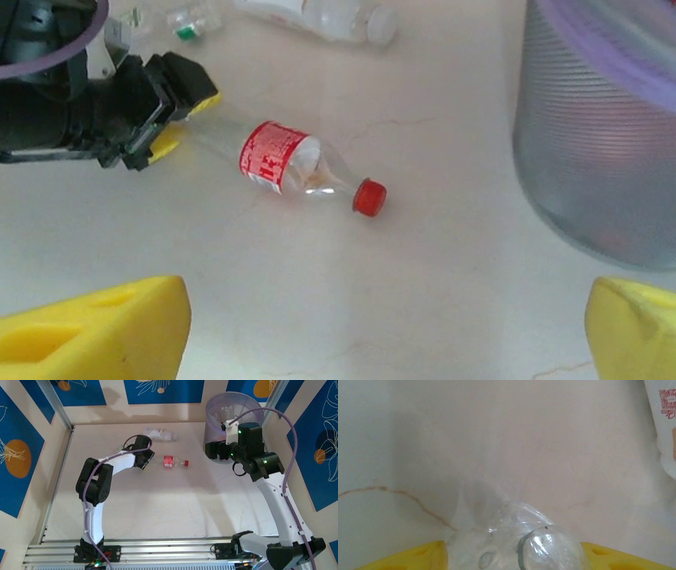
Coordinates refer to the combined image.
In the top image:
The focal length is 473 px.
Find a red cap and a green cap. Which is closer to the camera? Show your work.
Red cap: at (369, 196), depth ~ 41.3 cm
Green cap: at (187, 29), depth ~ 53.8 cm
Depths: 41.3 < 53.8
Closer to the camera: red cap
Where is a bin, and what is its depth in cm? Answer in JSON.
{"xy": [623, 120], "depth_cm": 22.3}
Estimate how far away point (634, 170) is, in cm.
24.9
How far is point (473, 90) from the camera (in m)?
0.49
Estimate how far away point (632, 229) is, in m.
0.31
